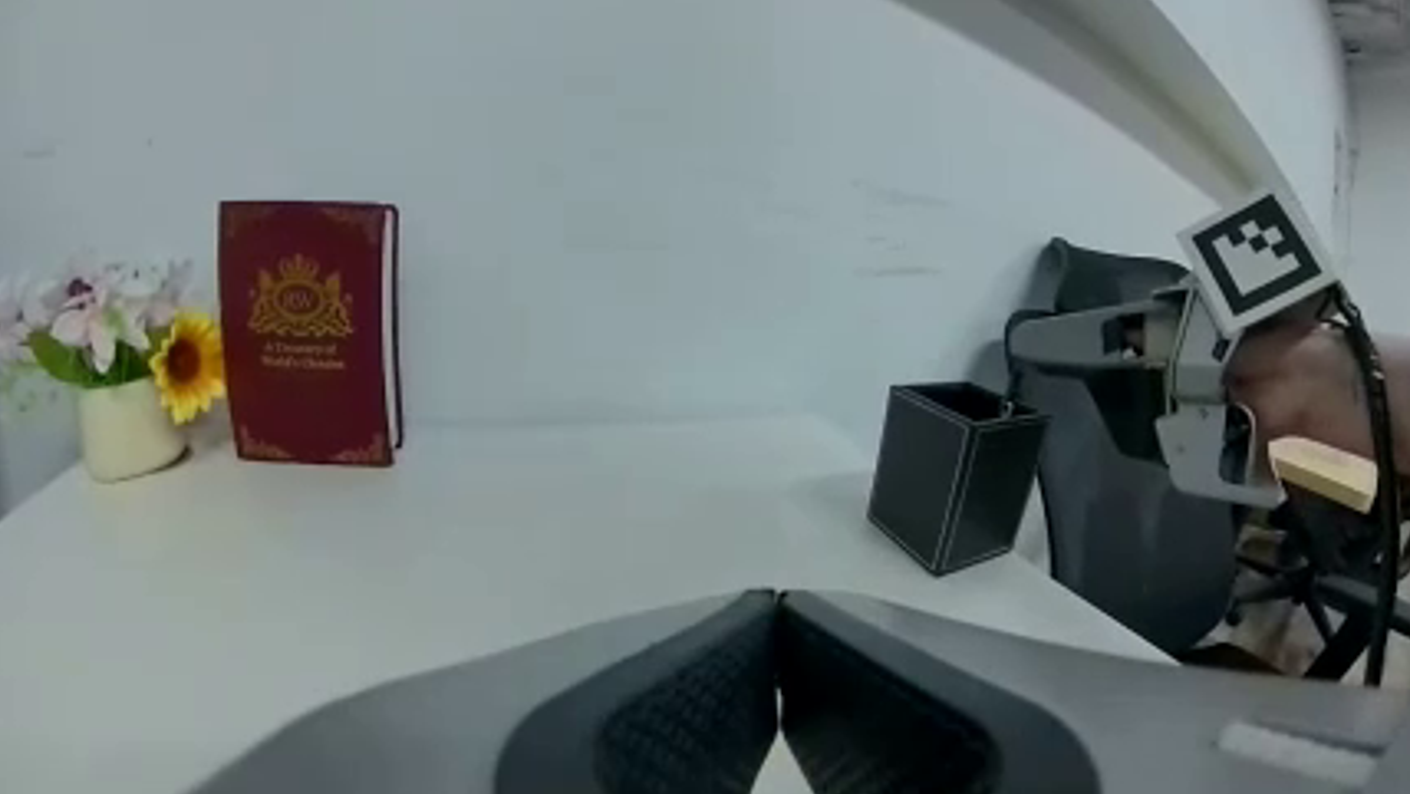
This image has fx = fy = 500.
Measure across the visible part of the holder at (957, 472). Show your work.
Actual size ≈ 11.4 cm
Edges: (878, 466), (1028, 492)
Size in pixels = √((1028 - 878)² + (492 - 466)²) = 152 px
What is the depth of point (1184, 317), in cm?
22.2
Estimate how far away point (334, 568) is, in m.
0.235
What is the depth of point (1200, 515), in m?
0.665
